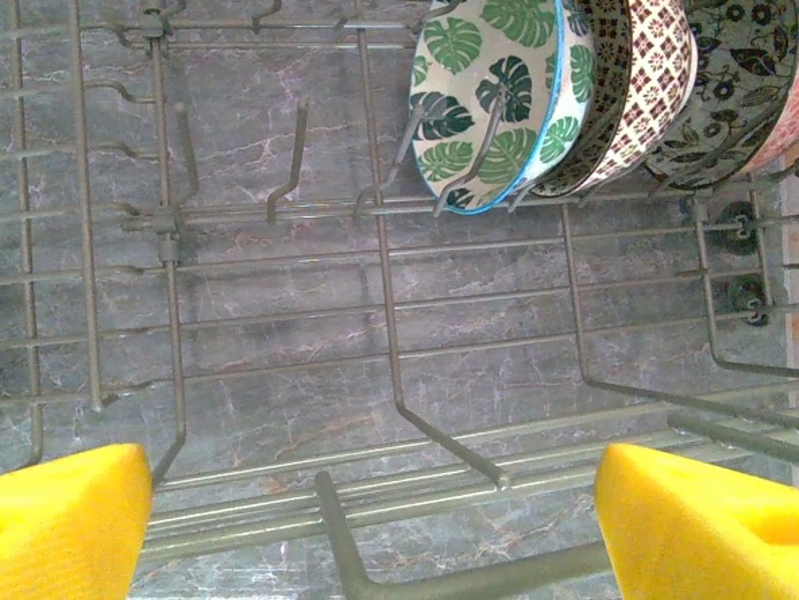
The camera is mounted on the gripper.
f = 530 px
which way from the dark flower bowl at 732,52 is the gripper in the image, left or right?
Left.

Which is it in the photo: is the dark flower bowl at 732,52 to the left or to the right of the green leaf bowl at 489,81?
Right.

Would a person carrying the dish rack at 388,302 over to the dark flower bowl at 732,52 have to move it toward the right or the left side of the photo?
Right.

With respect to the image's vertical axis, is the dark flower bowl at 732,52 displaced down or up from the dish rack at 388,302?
Up.

